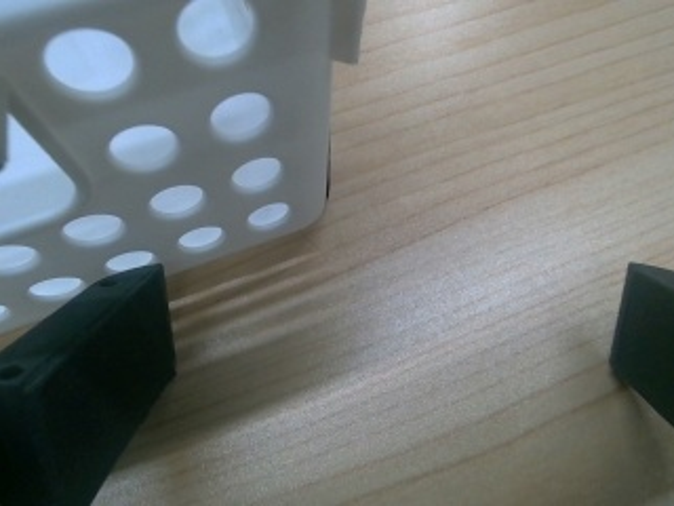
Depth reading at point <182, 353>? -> Looks like 0.101 m.
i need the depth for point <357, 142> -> Maybe 0.126 m.
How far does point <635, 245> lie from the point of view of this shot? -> 0.112 m from the camera.
